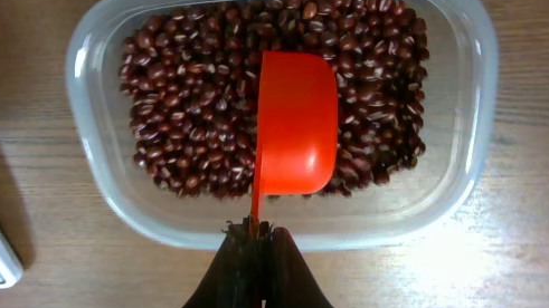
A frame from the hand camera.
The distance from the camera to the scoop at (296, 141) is 12 cm.
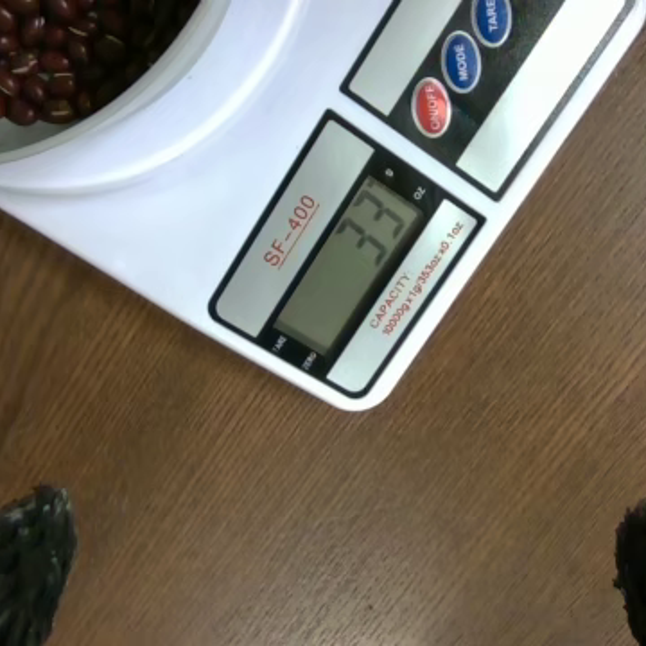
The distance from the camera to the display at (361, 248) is 17 cm.
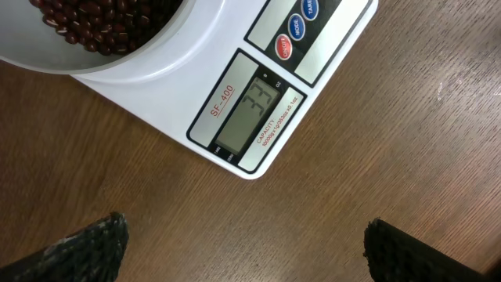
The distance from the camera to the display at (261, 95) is 17 cm.
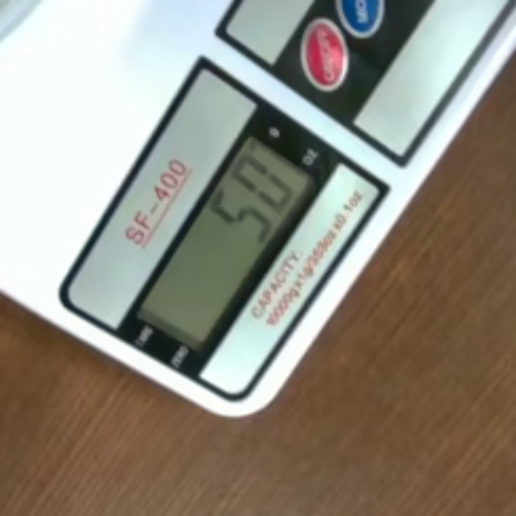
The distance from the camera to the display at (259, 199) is 17 cm.
